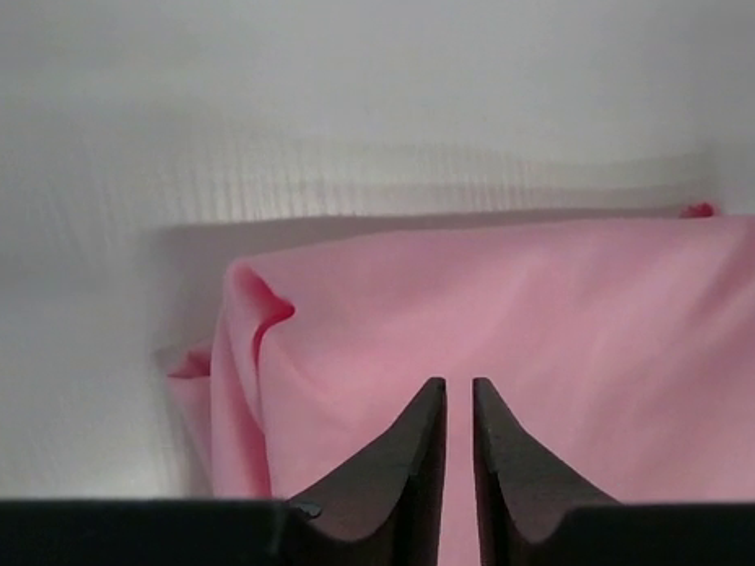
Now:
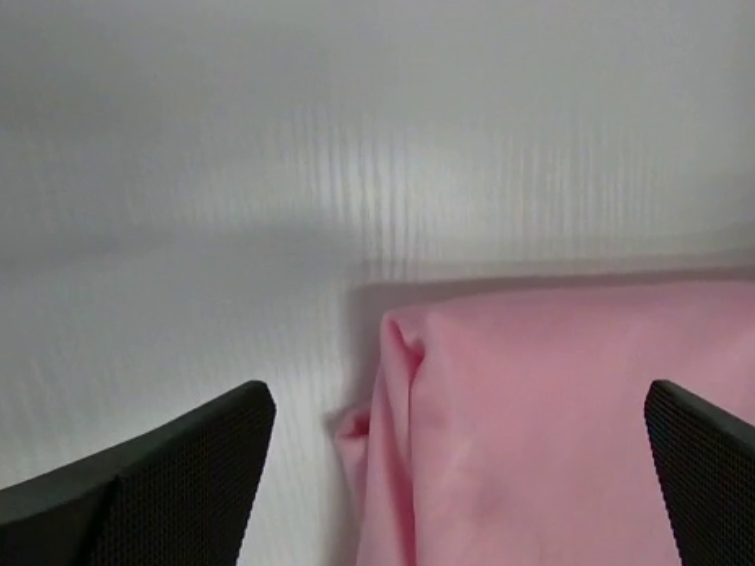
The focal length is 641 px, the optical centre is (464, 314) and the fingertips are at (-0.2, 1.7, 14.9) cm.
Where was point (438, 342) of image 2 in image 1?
[293, 287]
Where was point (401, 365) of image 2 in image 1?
[244, 311]
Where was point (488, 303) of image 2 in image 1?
[350, 243]
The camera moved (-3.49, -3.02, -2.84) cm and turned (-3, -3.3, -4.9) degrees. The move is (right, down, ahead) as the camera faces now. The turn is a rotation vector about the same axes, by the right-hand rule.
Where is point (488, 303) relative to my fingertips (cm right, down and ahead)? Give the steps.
Match in image 1: (350, 243)
Lens distortion: small
With the camera's turn undone = (350, 243) rotated by (3, 3.3, 4.9) degrees = (395, 202)
Disparity in y = 202 − 303 = -101 px
Pixels from centre = 202 − 314 = -112 px
Depth = (focal length × move down − pixels from centre × move ahead) / disparity = (641 × (-3.02) − (-112) × (-2.84)) / (-101) = (-1935.82 − 318.08) / (-101) = -2253.9 / (-101) = 22.3 cm
Right of the camera = (x − centre x) × depth / focal length = (488 − 464) × 22.3 / 641 = 0.8 cm
Down from the camera = (y − centre y) × depth / focal length = (303 − 314) × 22.3 / 641 = -0.4 cm
From the fingertips = (right, down, depth) − fingertips = (0.8, -0.4, 22.3) − (-0.2, 1.7, 14.9) = (1.0, -2.1, 7.4) cm
Between the fingers? no
